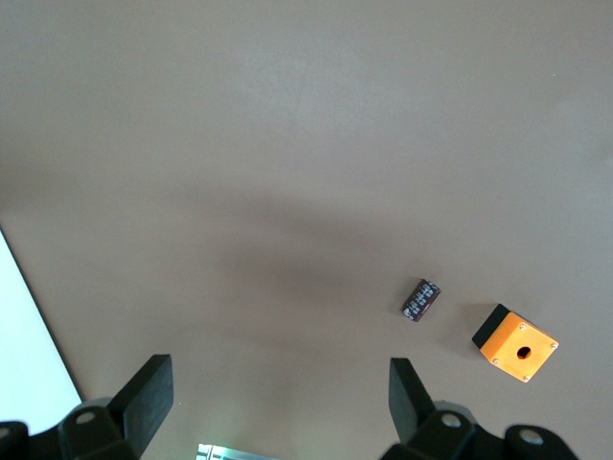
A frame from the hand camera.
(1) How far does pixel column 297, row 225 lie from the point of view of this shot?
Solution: 552 millimetres.
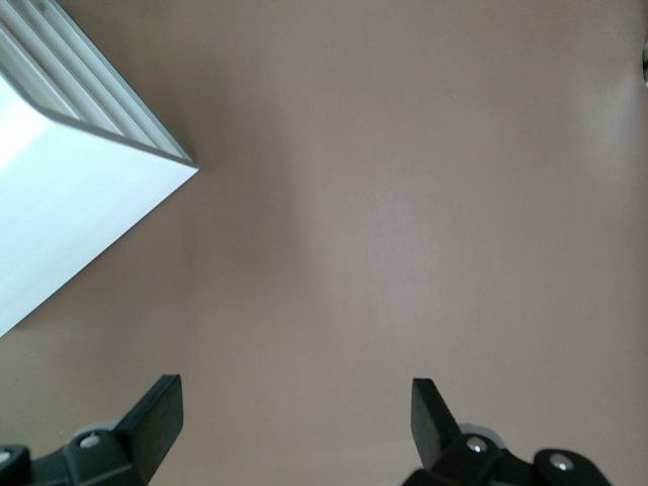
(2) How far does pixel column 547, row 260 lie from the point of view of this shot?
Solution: 496 millimetres.
